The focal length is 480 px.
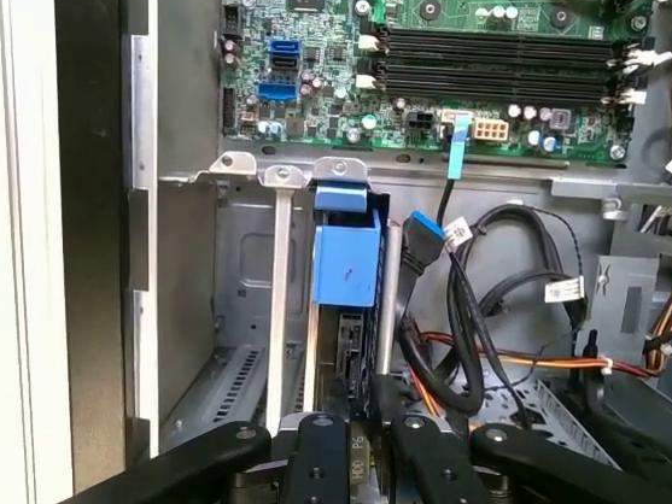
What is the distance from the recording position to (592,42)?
272mm

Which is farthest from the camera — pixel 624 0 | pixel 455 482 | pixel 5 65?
pixel 5 65

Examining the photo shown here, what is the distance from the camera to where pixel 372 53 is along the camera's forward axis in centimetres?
27.8

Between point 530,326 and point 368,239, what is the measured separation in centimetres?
20.9

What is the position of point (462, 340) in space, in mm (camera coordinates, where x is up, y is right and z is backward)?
(-50, 72, -271)

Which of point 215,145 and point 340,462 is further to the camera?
point 215,145

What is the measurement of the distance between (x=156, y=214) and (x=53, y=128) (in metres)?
0.219

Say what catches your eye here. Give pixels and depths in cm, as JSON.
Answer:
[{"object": "disk", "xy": [346, 265], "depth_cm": 15.8}, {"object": "motherboard", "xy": [480, 62], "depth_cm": 27.6}, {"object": "drive cage", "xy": [244, 279], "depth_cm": 32.0}]

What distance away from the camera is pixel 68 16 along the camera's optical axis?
132mm

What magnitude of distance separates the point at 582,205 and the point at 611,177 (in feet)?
0.076

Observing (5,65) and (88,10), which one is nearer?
(88,10)

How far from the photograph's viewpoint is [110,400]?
0.152m

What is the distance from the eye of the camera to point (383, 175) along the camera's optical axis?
12.05 inches

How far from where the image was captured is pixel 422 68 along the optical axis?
27.7 centimetres

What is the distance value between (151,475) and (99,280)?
2.84 inches

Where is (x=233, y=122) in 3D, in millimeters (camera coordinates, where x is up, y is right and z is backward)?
(79, -62, -288)

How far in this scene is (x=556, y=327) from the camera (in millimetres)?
320

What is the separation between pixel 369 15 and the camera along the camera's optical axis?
27.8 cm
